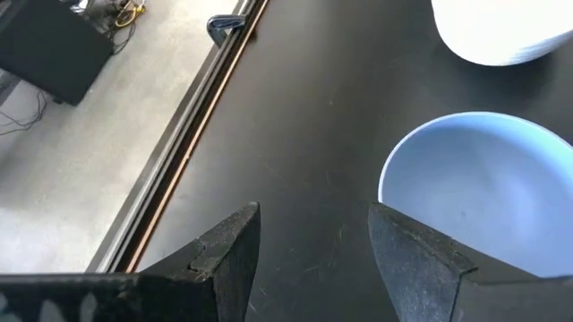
the periwinkle bowl @ (474, 187) distance to camera (mm) = 284
camera distance difference the point at (95, 167) vs the point at (195, 208) (mm) = 1432
deeper of the point at (410, 172) and the point at (360, 38) = point at (360, 38)
d(the point at (103, 156), the periwinkle bowl @ (474, 187)) (mm) = 2081
